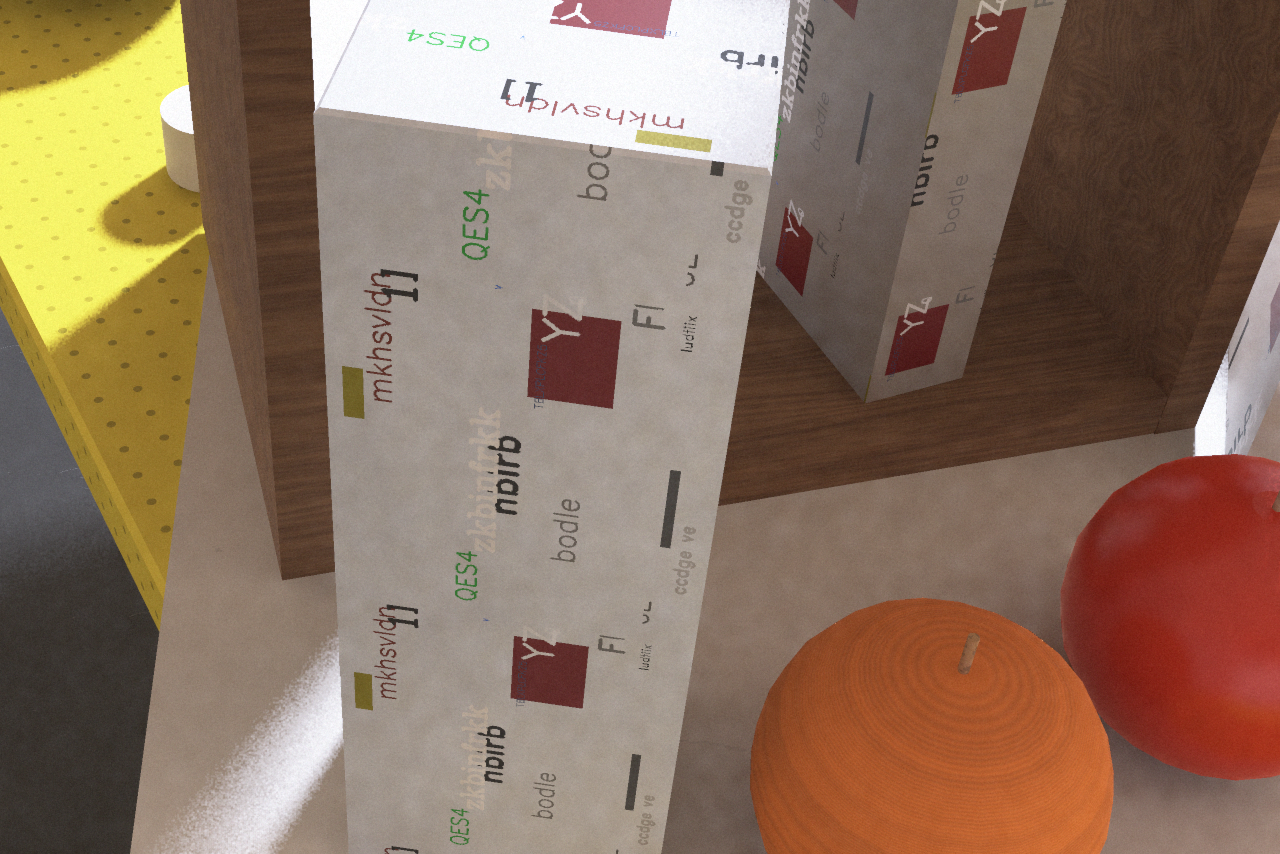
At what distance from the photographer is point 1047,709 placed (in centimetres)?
35.5

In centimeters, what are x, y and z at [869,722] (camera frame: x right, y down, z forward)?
(4.7, 6.0, 35.2)

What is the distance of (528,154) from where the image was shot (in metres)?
0.26

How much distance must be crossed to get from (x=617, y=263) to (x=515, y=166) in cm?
2.3

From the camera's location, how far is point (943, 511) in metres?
0.50

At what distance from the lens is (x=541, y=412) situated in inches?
11.69

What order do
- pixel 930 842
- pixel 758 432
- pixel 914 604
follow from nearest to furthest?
pixel 930 842, pixel 914 604, pixel 758 432

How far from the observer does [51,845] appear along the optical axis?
1129 millimetres

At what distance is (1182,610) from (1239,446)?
130mm

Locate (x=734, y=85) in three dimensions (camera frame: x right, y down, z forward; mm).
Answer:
(15, -55, 277)

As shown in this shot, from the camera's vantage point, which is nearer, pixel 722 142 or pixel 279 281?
pixel 722 142

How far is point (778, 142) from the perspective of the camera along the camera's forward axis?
1.694 ft

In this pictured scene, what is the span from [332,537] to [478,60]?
20.3cm

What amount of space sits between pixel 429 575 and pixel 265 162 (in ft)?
0.34

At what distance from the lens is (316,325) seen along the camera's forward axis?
1.321ft

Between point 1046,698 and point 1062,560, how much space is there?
135mm

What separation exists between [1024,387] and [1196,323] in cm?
5.2

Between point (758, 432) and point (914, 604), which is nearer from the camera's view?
point (914, 604)

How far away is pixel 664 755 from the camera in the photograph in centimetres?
35.6

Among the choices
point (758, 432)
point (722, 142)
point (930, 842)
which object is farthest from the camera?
point (758, 432)

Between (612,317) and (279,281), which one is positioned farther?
(279,281)

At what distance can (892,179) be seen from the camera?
18.25 inches

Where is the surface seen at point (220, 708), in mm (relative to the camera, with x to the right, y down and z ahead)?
(-103, 69, 423)
